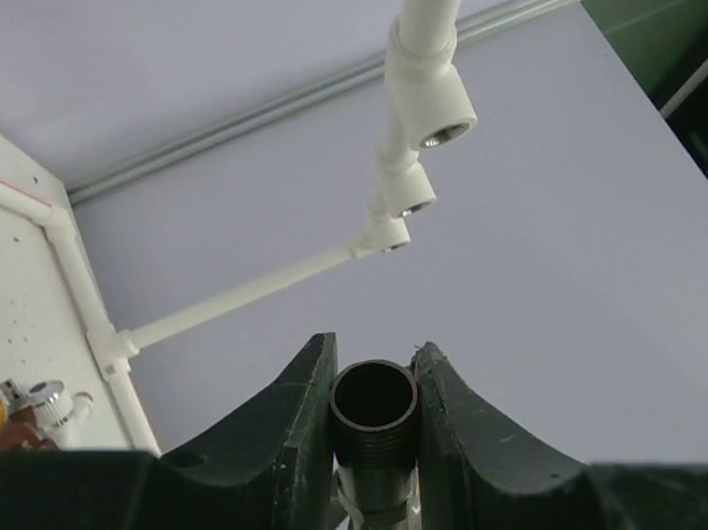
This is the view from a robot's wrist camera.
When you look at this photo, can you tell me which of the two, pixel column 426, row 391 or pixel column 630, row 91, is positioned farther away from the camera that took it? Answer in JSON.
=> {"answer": "pixel column 630, row 91"}
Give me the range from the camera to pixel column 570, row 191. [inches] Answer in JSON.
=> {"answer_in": 36.0}
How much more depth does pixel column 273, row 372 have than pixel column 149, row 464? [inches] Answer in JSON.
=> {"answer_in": 32.0}
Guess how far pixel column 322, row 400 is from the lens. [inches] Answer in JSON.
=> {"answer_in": 4.3}
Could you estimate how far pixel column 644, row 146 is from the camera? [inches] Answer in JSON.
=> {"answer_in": 36.8}
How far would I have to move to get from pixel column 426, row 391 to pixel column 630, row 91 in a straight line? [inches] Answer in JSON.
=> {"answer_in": 40.2}
